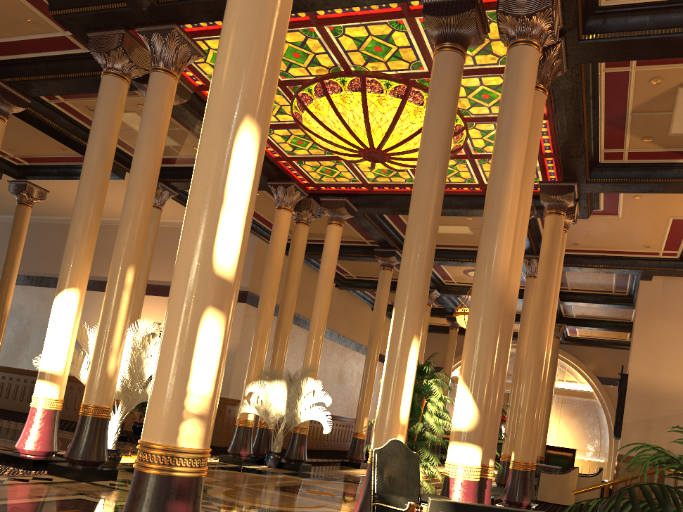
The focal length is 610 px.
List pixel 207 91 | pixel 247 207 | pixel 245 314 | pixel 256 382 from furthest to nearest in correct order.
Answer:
pixel 245 314 > pixel 256 382 > pixel 207 91 > pixel 247 207

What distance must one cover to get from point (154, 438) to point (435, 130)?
487cm

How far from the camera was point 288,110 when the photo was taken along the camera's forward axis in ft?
36.2

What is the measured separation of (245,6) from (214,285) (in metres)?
1.53

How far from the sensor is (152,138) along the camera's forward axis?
28.3 ft

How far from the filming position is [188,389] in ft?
10.2

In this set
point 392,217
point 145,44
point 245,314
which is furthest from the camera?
point 245,314

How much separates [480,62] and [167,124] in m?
4.25

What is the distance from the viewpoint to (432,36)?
7.43 metres

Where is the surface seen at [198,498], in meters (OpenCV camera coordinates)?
(-0.74, 1.26, 3.09)

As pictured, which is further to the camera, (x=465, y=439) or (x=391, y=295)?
(x=391, y=295)

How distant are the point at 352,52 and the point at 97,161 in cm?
373

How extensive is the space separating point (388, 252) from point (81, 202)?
30.3ft

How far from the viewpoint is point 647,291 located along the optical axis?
15.4 m

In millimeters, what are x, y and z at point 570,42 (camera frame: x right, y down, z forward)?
(2650, -2462, 7519)

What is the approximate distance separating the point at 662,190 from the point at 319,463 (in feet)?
32.6

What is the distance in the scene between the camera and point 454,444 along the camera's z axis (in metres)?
5.77

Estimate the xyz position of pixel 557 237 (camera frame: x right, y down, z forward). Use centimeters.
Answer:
(383, -34, 1083)

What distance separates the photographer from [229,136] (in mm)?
3464

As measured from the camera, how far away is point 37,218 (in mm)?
21528

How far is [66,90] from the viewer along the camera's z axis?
1125cm

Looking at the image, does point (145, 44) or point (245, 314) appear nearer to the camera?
point (145, 44)

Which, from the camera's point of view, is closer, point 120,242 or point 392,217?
point 120,242
